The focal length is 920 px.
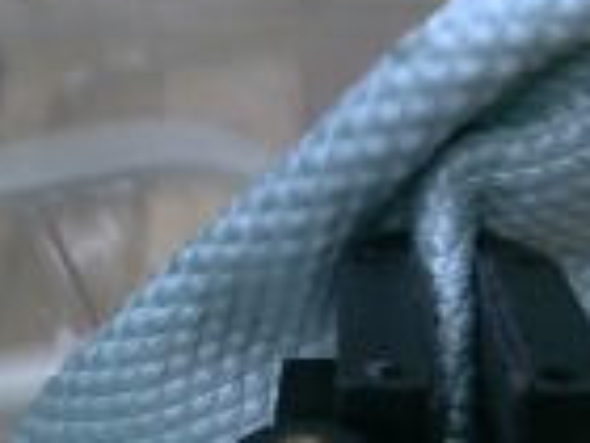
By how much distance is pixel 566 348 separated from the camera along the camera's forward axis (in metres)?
0.076

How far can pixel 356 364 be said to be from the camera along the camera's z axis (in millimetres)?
77

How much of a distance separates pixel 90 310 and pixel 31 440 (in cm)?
16.2

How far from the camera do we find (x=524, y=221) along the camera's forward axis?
96 mm

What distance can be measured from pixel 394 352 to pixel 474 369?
0.046 ft

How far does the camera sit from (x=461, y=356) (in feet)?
0.292

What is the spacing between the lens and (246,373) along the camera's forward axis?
0.104m

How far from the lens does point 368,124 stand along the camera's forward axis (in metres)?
0.092

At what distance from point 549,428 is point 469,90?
35mm

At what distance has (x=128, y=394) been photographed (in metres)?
0.105

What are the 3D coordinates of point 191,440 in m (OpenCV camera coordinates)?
(-0.012, 0.026, 0.109)

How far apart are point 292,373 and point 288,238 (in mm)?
14

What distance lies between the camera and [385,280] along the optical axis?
9.0 cm

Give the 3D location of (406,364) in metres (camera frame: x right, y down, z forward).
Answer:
(0.009, 0.012, 0.076)

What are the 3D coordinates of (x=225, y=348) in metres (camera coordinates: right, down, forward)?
(-0.008, 0.014, 0.102)

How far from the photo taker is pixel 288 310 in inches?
3.89
